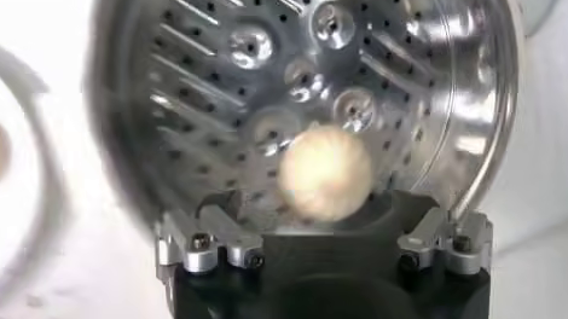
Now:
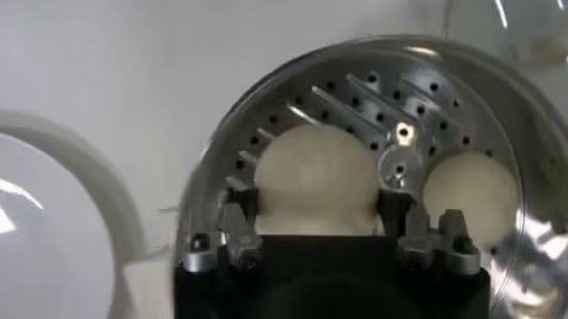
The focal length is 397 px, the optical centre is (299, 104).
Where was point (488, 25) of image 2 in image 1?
out of view
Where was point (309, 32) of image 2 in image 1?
out of view
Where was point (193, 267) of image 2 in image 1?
on the gripper
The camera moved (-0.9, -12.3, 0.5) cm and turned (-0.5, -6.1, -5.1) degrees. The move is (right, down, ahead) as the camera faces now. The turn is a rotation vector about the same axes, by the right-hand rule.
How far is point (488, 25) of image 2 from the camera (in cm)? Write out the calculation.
Match in image 1: out of view, so can't triangulate
Estimated depth ≈ 48.6 cm
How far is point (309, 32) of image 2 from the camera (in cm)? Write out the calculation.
Match in image 1: out of view, so can't triangulate
Estimated depth ≈ 46.5 cm
